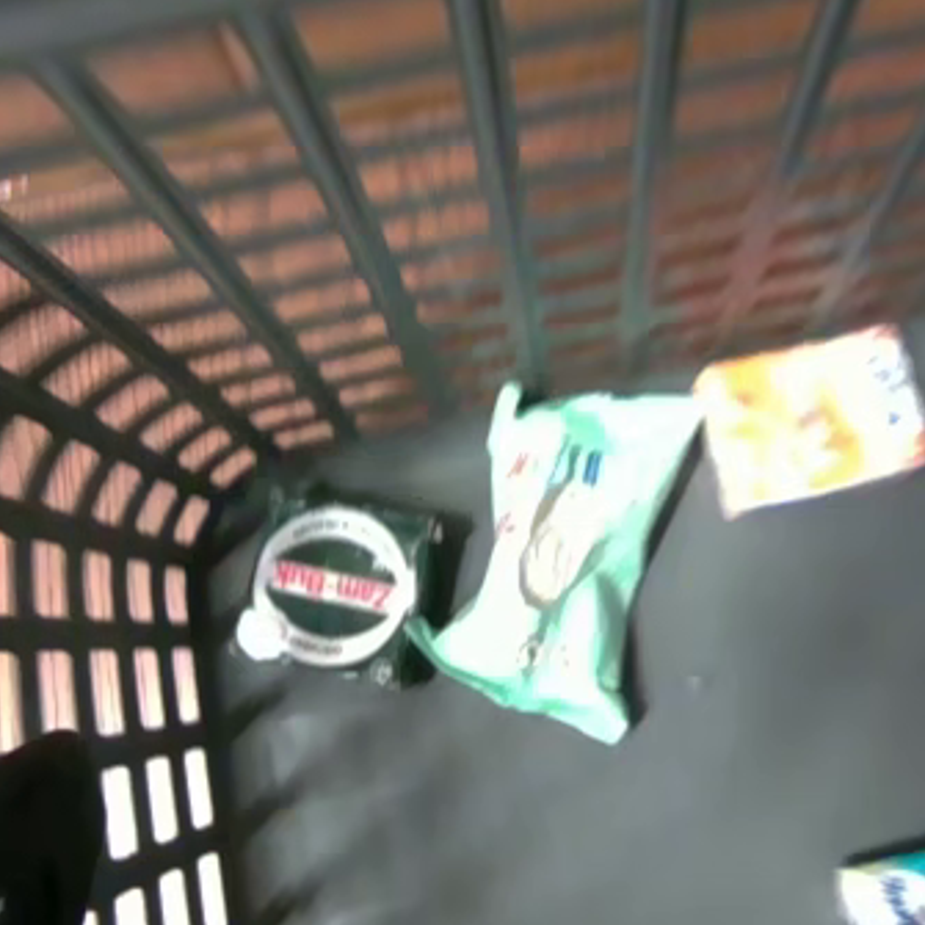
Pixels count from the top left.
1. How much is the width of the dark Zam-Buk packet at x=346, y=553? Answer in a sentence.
The true width of the dark Zam-Buk packet at x=346, y=553 is 6.3 cm.
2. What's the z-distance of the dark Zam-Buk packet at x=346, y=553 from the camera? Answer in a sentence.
From where the picture was taken, the dark Zam-Buk packet at x=346, y=553 is about 32.4 cm away.
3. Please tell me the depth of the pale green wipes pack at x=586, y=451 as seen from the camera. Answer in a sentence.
In camera coordinates, the pale green wipes pack at x=586, y=451 has a depth of 32.5 cm.
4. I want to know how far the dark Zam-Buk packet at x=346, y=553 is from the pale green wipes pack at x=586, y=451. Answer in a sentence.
The direct distance between the dark Zam-Buk packet at x=346, y=553 and the pale green wipes pack at x=586, y=451 works out to 9.4 cm.
